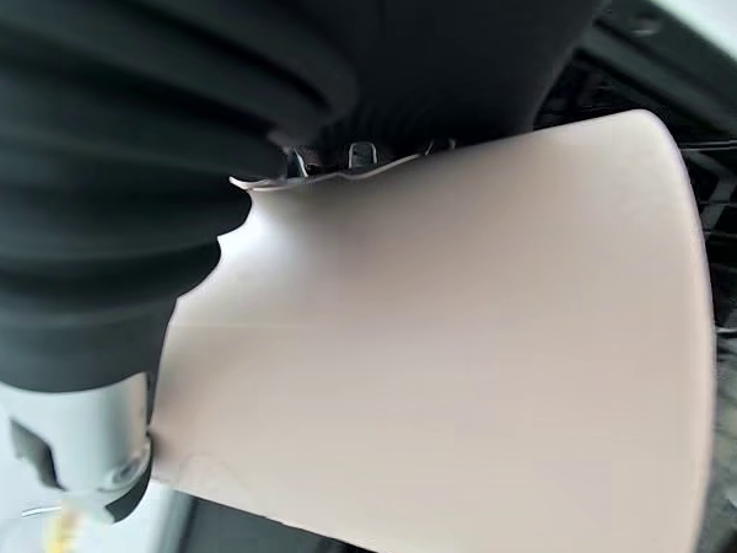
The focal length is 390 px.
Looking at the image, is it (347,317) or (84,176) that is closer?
(84,176)

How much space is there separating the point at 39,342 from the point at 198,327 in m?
0.035

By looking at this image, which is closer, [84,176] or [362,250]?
[84,176]

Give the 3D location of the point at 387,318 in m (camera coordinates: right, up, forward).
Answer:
(0.004, -0.009, 0.078)

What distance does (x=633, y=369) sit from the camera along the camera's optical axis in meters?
0.065

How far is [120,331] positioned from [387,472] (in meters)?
0.057

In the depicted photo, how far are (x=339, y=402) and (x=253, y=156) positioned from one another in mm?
49

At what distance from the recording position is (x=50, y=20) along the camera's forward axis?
38mm

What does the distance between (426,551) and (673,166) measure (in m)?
0.087

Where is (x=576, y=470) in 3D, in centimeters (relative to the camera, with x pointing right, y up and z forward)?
(3.6, -3.4, 6.7)

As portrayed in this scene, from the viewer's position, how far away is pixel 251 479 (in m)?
0.088

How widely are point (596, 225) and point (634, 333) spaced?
0.064 feet

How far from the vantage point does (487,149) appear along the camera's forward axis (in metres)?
0.083

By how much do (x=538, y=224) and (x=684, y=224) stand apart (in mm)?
22

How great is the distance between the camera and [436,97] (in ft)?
0.252

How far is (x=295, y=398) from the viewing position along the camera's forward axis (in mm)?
82

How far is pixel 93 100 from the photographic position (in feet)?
0.149

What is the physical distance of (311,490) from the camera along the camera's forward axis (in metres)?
0.084

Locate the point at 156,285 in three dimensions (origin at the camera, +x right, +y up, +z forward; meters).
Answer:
(-0.035, -0.002, 0.062)

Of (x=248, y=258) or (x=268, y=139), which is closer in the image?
(x=268, y=139)

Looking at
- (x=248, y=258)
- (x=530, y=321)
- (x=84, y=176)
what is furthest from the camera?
(x=248, y=258)

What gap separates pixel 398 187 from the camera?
8.5cm

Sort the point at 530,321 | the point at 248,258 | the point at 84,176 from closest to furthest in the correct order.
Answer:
1. the point at 84,176
2. the point at 530,321
3. the point at 248,258
